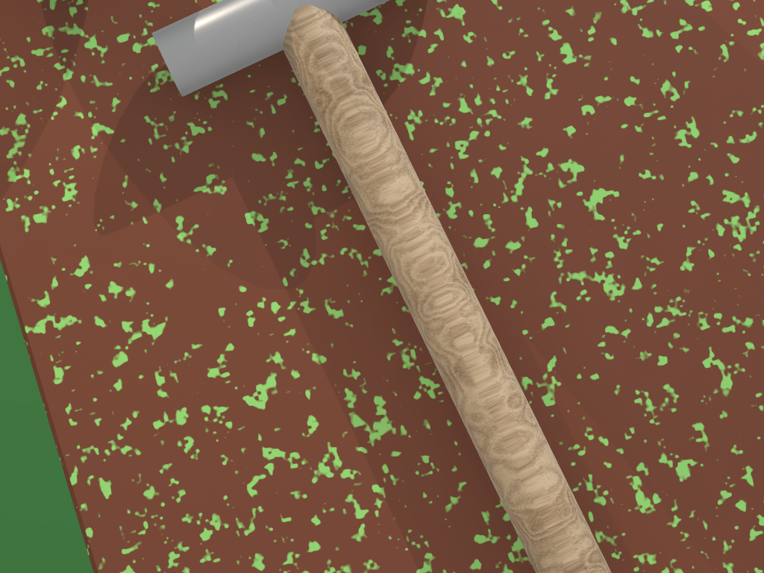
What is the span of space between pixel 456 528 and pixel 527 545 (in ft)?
0.103

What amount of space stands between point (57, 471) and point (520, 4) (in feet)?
3.269

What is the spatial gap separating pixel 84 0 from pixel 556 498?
265 millimetres

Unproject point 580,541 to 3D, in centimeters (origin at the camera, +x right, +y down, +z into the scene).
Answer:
(7.2, 9.2, 58.7)

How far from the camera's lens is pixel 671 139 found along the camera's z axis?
629 millimetres

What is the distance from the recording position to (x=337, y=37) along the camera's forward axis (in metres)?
0.611

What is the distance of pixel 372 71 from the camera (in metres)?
0.633

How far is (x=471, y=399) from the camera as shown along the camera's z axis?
1.947 feet

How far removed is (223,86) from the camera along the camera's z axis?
632 millimetres

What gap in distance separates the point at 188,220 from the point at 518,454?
0.156 metres

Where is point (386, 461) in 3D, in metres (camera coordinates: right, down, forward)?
(0.002, 0.066, 0.614)

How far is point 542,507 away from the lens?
58.7cm

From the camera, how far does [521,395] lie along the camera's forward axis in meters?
0.598

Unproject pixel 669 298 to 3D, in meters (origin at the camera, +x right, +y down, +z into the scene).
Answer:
(0.110, 0.005, 0.621)

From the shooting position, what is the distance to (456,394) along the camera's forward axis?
1.961 feet

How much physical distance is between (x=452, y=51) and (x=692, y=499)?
0.195 meters

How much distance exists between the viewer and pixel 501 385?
0.593 meters

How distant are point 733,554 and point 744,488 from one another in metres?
0.025
